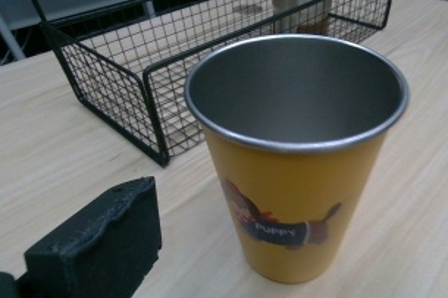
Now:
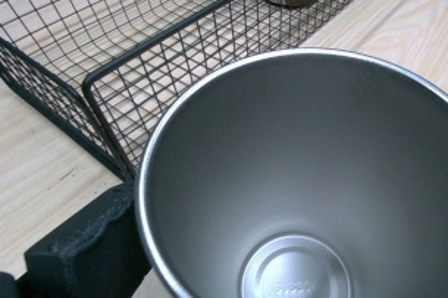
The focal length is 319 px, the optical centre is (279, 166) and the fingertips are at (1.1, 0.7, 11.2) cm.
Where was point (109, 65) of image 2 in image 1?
[170, 59]
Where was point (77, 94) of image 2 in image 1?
[137, 77]
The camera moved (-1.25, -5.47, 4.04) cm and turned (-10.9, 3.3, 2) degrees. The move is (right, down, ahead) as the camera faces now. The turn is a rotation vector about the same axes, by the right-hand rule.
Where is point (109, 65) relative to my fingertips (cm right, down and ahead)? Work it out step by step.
In image 1: (170, 59)
Lens distortion: small
Corrected for the turn = (170, 59) rotated by (10.9, -3.3, -2) degrees = (133, -13)
Parallax in y = -13 - 65 = -78 px
Pixels from centre = -13 - 166 = -179 px
Depth = (focal length * move down - pixels from centre * move ahead) / parallax = (319 * (-5.47) - (-179) * 4.04) / (-78) = (-1744.93 - (-723.16)) / (-78) = -1021.77 / (-78) = 13.1 cm
Right of the camera = (x - centre x) * depth / focal length = (109 - 279) * 13.1 / 319 = -7.0 cm
Down from the camera = (y - centre y) * depth / focal length = (65 - 166) * 13.1 / 319 = -4.1 cm
Offset = (right, down, depth) - fingertips = (-7.0, -4.1, 13.1) - (1.1, 0.7, 11.2) = (-8.1, -4.8, 1.9) cm
Would the fingertips close on that exact spot? no
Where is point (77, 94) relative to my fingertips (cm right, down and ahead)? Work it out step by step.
In image 1: (137, 77)
Lens distortion: small
Corrected for the turn = (137, 77) rotated by (10.9, -3.3, -2) degrees = (98, 9)
Parallax in y = 9 - 94 = -85 px
Pixels from centre = 9 - 166 = -157 px
Depth = (focal length * move down - pixels from centre * move ahead) / parallax = (319 * (-5.47) - (-157) * 4.04) / (-85) = (-1744.93 - (-634.28)) / (-85) = -1110.65 / (-85) = 13.1 cm
Right of the camera = (x - centre x) * depth / focal length = (77 - 279) * 13.1 / 319 = -8.3 cm
Down from the camera = (y - centre y) * depth / focal length = (94 - 166) * 13.1 / 319 = -3.0 cm
Offset = (right, down, depth) - fingertips = (-8.3, -3.0, 13.1) - (1.1, 0.7, 11.2) = (-9.4, -3.7, 1.9) cm
Would the fingertips close on that exact spot? no
